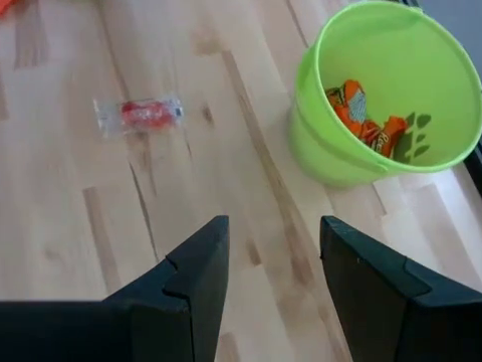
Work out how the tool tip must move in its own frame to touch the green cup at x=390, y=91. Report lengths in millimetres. Shift 128 millimetres right, 24 millimetres up and 245 millimetres forward.
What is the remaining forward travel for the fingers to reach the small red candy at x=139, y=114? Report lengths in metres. 0.218 metres.
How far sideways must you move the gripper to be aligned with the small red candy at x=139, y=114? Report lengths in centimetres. That's 12.0 centimetres left.
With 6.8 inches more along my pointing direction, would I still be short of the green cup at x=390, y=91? Yes
